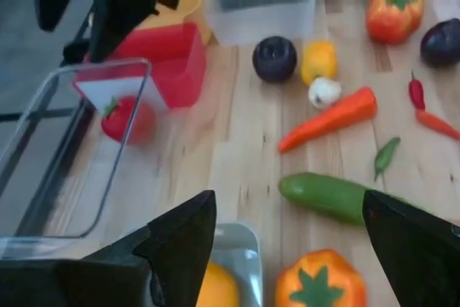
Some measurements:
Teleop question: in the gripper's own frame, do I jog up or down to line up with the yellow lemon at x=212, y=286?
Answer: down
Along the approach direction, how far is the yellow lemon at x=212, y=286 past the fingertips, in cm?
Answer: ~9.7 centimetres
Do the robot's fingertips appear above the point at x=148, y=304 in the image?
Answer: yes
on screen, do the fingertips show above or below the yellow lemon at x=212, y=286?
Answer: above
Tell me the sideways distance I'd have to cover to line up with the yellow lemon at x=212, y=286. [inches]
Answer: 2.3 inches to the left
